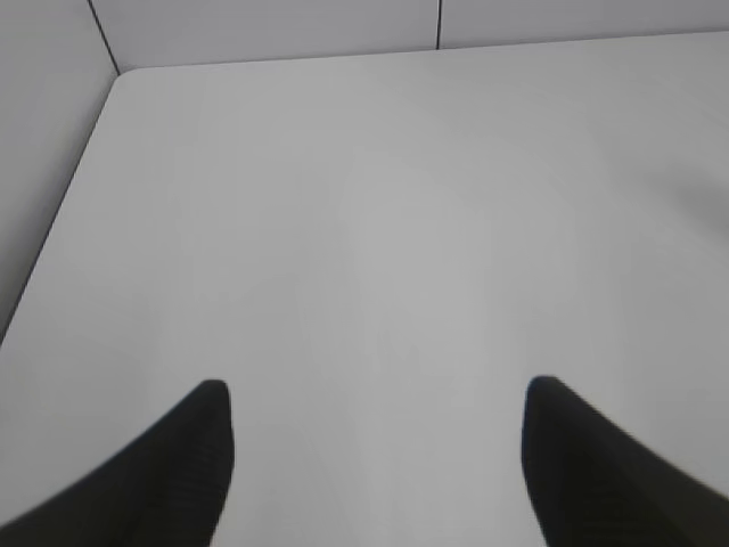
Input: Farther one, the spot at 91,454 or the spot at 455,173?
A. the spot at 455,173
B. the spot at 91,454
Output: A
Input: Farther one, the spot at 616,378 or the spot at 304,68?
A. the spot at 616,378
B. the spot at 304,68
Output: B
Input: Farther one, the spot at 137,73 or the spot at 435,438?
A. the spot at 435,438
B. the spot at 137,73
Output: B
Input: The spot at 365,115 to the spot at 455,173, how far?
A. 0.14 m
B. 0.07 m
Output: A
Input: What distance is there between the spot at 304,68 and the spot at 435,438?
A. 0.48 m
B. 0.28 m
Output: A
